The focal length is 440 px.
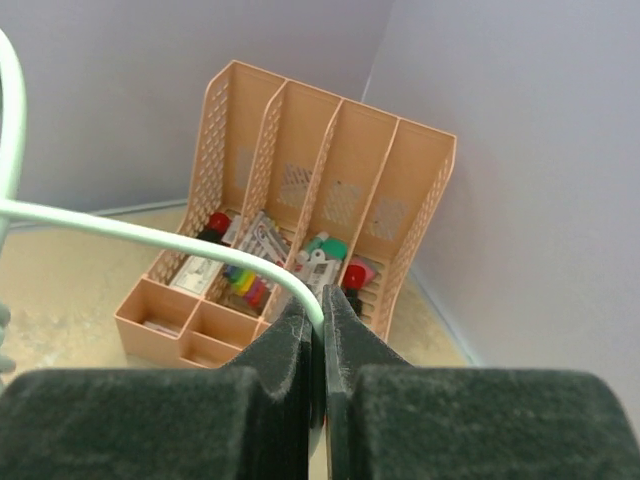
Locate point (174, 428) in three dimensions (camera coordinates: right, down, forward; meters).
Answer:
(-0.011, 0.014, 0.032)

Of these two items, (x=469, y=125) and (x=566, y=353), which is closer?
(x=566, y=353)

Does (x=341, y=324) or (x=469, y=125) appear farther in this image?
(x=469, y=125)

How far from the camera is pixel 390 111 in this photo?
2.517 ft

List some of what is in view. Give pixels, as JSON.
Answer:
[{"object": "mint cord", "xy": [91, 225]}]

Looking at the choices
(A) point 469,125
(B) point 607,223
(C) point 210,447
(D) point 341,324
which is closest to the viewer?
(C) point 210,447

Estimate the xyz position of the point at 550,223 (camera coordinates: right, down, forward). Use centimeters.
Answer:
(27.9, -2.0, 52.2)

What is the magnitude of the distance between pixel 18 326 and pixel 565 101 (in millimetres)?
728

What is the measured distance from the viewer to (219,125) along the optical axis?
633 millimetres

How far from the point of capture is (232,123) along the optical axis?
2.153ft

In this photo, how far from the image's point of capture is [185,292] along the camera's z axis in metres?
0.55

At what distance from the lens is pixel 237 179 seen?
73.5cm

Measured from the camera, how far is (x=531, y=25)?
19.70 inches

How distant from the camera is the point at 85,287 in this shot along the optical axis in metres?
0.63

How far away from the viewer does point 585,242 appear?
486mm

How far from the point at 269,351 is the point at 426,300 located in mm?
687

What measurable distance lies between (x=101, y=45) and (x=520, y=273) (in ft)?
2.10

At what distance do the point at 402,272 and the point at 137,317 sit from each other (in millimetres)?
364
